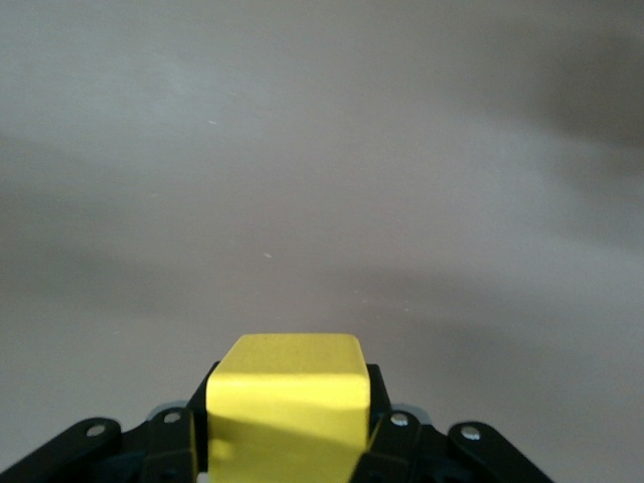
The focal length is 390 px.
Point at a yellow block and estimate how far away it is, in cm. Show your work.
Position in the image: (287, 394)
Edge pixels: (207, 408), (368, 408)
Apparent span = 368 - 207 = 161 px
Actual span ~ 4.8 cm
Depth = focal length * actual span / apparent span = 390 * 4.8 / 161 = 11.6 cm
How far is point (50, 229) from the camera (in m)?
0.406
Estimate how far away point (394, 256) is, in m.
0.410
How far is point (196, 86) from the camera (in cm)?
38.0
